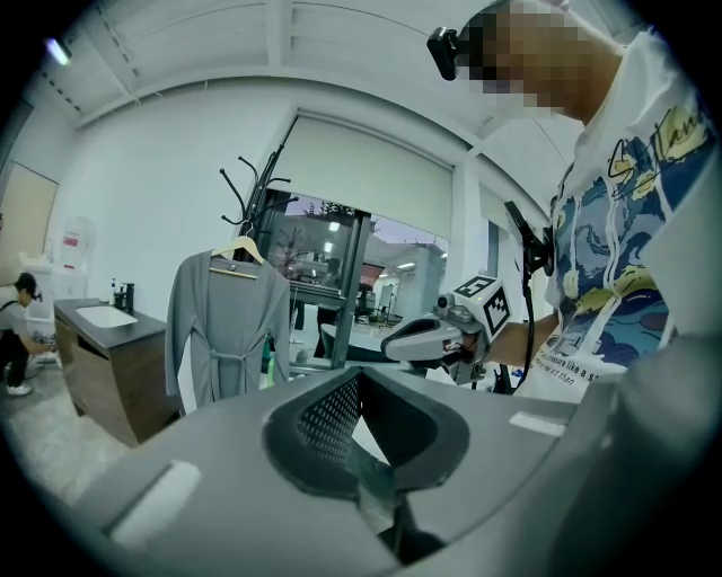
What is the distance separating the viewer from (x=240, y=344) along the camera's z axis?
57.4 centimetres

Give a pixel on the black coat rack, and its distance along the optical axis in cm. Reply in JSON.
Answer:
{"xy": [254, 198], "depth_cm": 62.9}

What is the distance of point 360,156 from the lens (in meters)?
1.137

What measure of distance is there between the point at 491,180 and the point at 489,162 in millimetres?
194

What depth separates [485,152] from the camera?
1.153 meters

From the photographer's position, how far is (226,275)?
1.809ft

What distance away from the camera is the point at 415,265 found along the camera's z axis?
5.001 feet

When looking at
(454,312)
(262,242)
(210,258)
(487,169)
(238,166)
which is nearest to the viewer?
(454,312)

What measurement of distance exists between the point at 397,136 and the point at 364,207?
784 mm

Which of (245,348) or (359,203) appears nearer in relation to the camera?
(245,348)

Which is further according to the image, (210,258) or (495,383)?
(495,383)

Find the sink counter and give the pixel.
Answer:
[102,337]

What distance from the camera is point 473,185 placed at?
1253 millimetres

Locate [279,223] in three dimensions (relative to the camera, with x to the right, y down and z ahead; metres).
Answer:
(-0.602, -0.462, 1.135)

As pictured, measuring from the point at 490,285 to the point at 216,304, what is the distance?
0.801m

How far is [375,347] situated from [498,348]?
4.736 ft

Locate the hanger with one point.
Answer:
[241, 243]

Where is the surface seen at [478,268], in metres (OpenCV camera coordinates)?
(0.958, -0.147, 1.230)

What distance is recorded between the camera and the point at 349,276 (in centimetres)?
120.0

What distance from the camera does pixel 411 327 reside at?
24.2cm

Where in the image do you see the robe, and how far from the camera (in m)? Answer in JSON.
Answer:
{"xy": [225, 328], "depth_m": 0.546}
